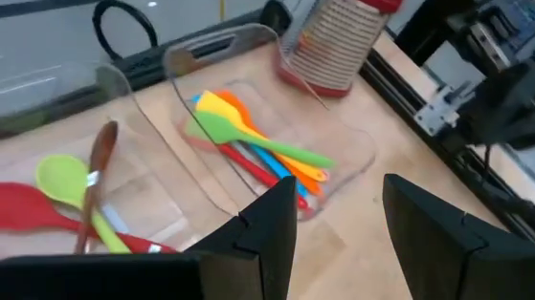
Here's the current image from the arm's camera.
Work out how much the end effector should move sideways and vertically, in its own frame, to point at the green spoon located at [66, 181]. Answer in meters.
left 0.258 and down 0.099
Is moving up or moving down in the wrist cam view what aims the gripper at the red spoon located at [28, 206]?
down
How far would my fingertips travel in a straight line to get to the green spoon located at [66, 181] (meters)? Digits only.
0.329
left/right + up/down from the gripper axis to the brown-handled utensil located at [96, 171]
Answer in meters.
left 0.234 and down 0.094
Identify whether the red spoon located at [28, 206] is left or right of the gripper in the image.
left
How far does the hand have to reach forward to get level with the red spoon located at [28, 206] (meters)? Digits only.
0.158
